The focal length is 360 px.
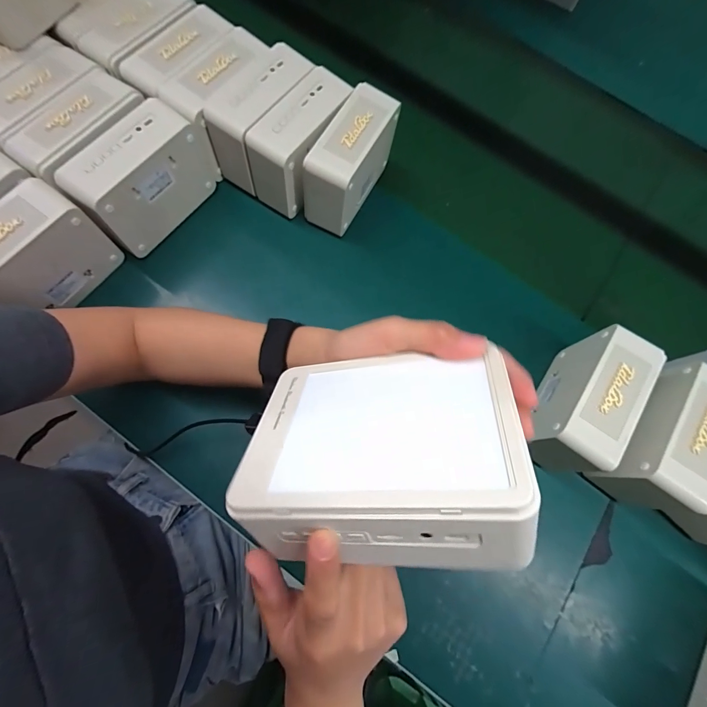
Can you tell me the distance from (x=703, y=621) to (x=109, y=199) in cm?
75.3

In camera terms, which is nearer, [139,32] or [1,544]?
[1,544]

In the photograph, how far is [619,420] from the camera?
323mm

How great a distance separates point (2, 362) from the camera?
228 millimetres

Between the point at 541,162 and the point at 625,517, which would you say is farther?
the point at 541,162

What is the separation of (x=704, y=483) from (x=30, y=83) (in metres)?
0.75

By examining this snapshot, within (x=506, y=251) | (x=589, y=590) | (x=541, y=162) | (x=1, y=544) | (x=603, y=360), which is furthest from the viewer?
(x=506, y=251)

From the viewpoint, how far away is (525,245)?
0.59 meters

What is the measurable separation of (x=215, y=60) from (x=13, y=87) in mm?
203

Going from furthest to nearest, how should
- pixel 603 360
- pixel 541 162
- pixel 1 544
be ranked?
1. pixel 541 162
2. pixel 603 360
3. pixel 1 544

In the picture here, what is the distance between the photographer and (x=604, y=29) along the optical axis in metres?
0.62

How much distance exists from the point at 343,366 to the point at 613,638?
0.42 m

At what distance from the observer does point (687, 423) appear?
0.33 meters

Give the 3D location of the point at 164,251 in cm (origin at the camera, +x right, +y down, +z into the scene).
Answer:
(-23.6, -12.7, 44.8)

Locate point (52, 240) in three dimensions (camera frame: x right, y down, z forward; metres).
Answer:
(-0.289, -0.108, 0.344)

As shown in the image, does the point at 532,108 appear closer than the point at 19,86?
No

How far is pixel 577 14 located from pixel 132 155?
2.568 ft

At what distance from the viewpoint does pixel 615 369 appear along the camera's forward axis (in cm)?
33.6

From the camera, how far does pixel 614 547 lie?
38.9cm

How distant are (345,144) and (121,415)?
37.9 cm

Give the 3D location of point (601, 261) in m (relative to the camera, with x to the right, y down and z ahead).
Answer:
(0.384, -0.142, 0.556)

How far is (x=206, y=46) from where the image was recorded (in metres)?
0.40

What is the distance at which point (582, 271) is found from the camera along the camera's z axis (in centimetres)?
57.2
